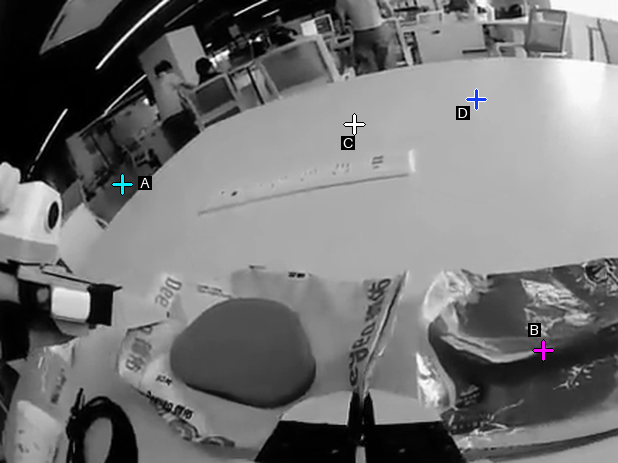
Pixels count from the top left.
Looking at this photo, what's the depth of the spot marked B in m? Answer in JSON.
{"estimate_m": 0.090}
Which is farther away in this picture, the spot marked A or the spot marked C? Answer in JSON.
{"estimate": "spot marked A"}
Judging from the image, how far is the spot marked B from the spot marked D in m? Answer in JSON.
{"estimate_m": 0.424}
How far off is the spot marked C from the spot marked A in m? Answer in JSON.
{"estimate_m": 5.366}
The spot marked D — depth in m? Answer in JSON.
{"estimate_m": 0.382}
